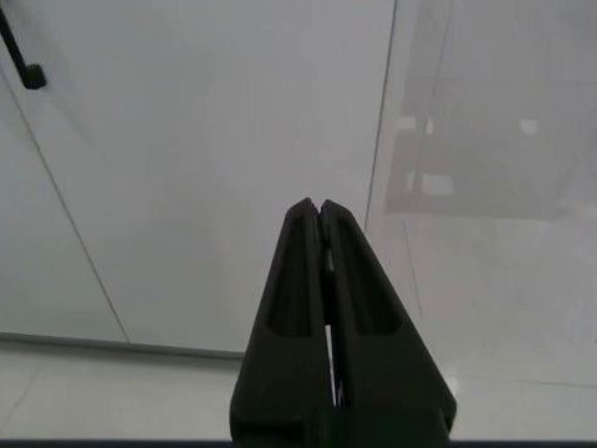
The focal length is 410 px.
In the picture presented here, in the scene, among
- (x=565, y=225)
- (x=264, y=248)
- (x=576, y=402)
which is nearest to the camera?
(x=264, y=248)

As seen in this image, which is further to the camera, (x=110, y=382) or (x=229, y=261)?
(x=110, y=382)

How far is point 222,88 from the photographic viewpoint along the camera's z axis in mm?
387

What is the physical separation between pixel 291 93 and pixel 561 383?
0.764m

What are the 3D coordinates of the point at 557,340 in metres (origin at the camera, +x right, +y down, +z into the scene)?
(0.528, 0.238, 0.837)

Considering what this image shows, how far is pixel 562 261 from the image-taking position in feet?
3.203

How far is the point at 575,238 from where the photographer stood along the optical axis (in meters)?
1.028

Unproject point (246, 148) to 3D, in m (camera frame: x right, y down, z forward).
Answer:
(-0.056, -0.080, 0.433)

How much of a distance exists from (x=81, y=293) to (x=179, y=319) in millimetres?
164

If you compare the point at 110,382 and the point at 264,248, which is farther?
the point at 110,382

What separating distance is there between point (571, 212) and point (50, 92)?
3.920 ft

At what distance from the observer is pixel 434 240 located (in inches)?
40.09

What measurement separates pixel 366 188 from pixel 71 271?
46.9cm

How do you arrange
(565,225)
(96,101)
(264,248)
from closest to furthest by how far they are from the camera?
1. (96,101)
2. (264,248)
3. (565,225)

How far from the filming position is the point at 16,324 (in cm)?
74.2

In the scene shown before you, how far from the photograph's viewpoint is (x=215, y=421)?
0.718m

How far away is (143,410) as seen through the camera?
73.3 centimetres

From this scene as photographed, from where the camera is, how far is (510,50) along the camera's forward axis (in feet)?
2.952

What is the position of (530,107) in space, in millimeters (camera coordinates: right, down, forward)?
(554, -279, 983)

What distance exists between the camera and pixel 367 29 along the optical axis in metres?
0.342

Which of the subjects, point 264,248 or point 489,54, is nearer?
point 264,248

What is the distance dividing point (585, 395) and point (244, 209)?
73.6 centimetres

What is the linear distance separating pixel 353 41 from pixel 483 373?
69.5 cm
